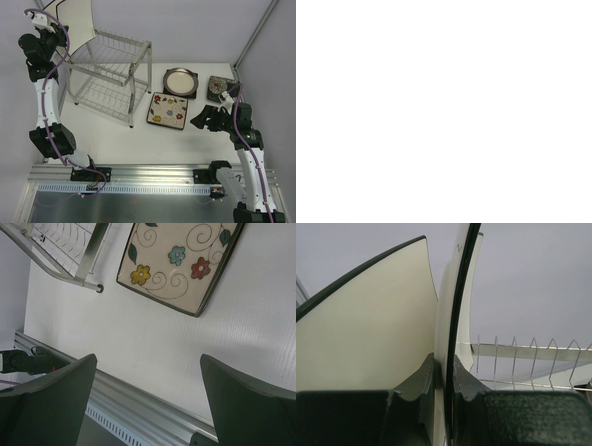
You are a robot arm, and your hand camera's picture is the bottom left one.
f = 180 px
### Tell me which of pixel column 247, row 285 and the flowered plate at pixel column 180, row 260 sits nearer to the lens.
Pixel column 247, row 285.

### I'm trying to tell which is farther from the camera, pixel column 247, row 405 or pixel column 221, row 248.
Pixel column 221, row 248.

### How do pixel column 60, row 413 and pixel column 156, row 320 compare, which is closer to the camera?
Pixel column 60, row 413.

